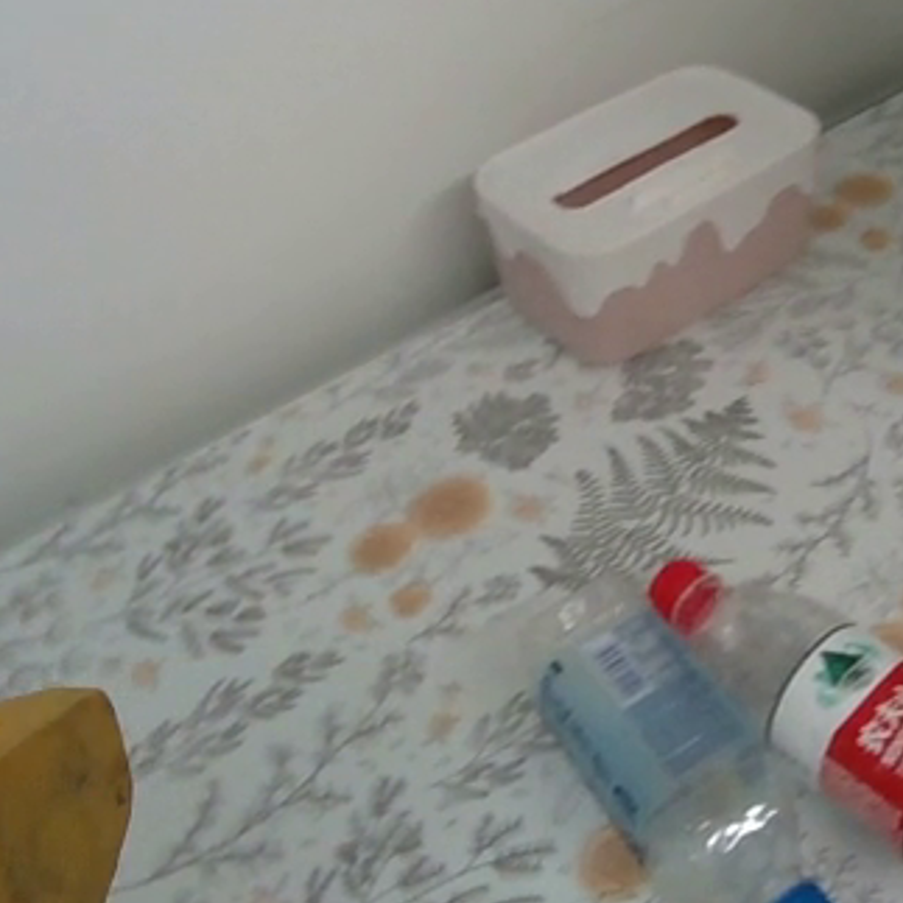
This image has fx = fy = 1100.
If the red-labelled bottle at (x=896, y=728) drifted to the left in the image and the blue-labelled bottle at (x=663, y=733) didn't move, would the two get closer horizontally?

yes

Someone who gets it wrong says the red-labelled bottle at (x=896, y=728) is on which side of the gripper in the camera view, left or right?

left

For a person standing where the camera is and facing the same way, which hand, left or right, is nearer to the blue-labelled bottle at (x=663, y=733)?

right

